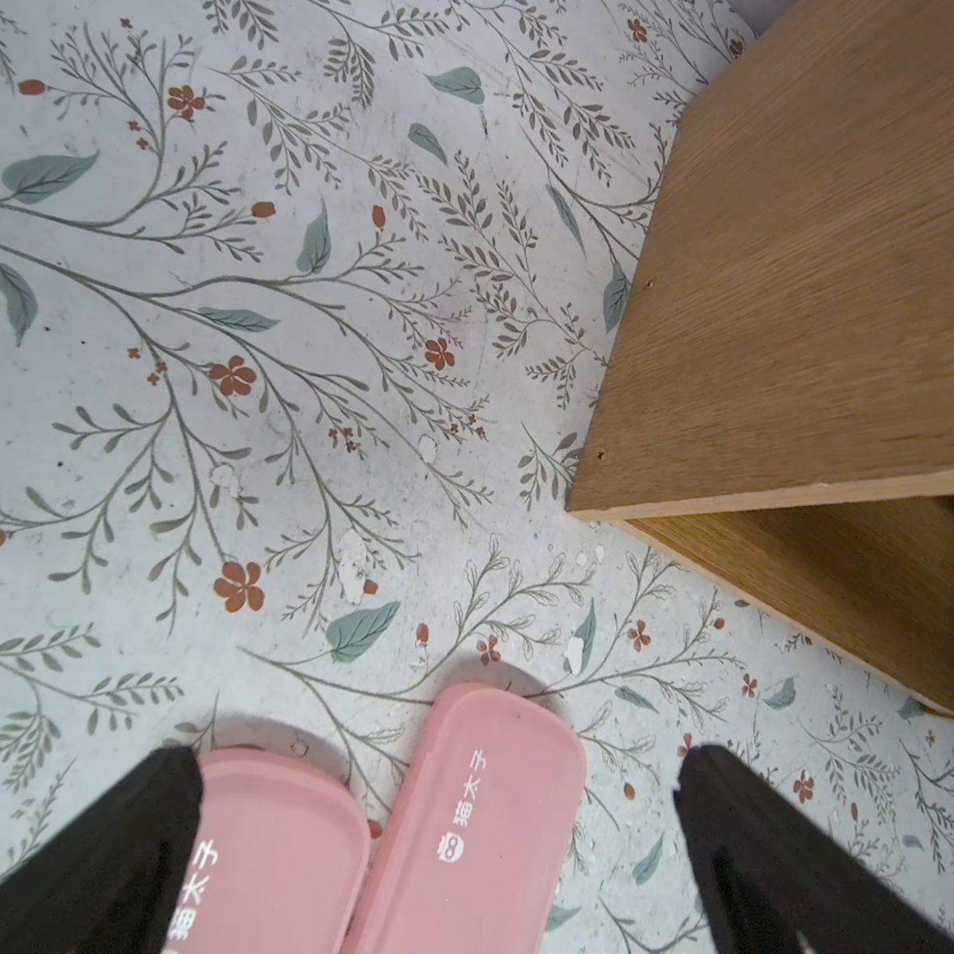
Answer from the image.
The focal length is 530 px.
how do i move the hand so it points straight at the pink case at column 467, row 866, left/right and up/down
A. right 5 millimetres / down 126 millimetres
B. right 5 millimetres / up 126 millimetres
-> A
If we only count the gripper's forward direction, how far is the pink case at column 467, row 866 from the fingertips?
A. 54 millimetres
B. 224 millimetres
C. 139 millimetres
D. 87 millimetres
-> A
